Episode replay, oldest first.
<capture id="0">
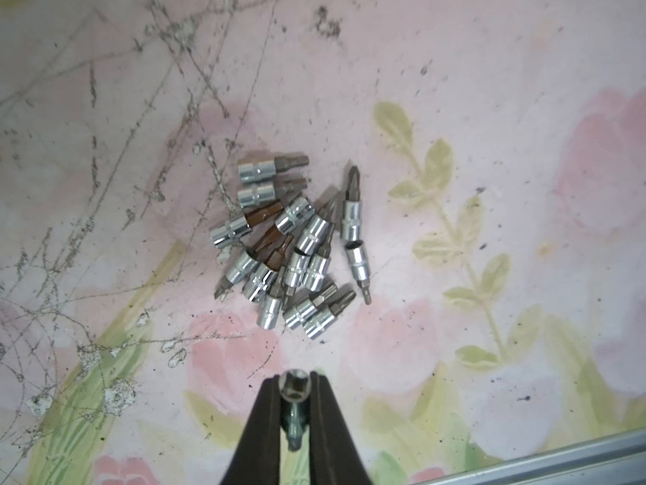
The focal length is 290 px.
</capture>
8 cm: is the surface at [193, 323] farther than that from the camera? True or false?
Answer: True
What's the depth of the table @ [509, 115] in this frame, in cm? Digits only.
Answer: 14.3
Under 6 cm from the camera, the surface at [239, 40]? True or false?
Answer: False
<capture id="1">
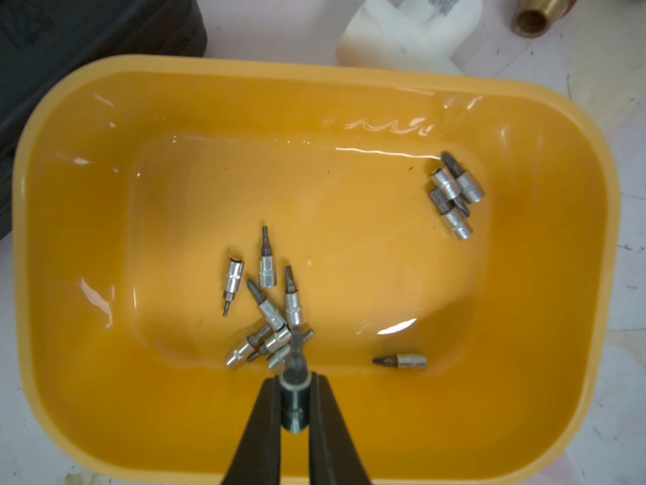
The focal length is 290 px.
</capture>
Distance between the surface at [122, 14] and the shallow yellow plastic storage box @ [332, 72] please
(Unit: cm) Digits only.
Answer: 8.4
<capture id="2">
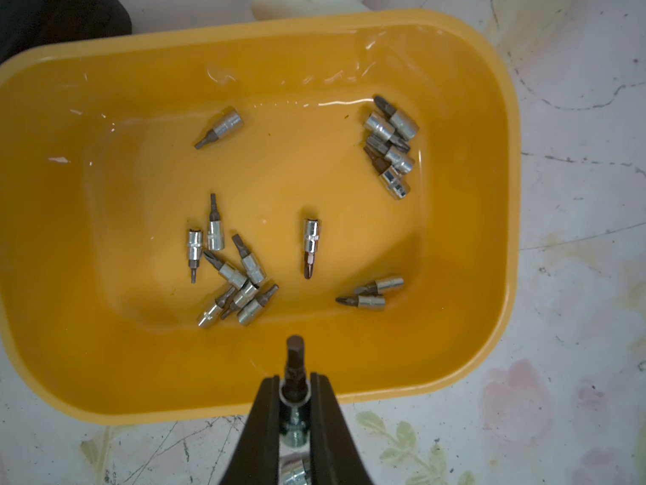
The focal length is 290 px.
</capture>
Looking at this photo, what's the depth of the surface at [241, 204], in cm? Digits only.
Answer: 18.4
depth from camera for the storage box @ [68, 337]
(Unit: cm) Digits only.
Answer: 14.6
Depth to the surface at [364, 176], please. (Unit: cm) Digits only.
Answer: 19.1
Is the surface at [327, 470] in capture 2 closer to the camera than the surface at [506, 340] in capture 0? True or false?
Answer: True
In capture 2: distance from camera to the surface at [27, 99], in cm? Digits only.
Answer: 11.3
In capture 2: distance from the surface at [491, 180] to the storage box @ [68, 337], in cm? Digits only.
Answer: 23.4
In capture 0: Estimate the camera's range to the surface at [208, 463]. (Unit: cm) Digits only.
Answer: 19.2
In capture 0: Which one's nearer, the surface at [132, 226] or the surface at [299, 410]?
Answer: surface at [299, 410]
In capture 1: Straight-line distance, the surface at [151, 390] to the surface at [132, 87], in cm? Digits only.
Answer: 14.5
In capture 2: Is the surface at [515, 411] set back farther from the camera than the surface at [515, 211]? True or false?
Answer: True
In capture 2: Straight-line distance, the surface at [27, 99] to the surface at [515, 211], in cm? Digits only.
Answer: 22.5
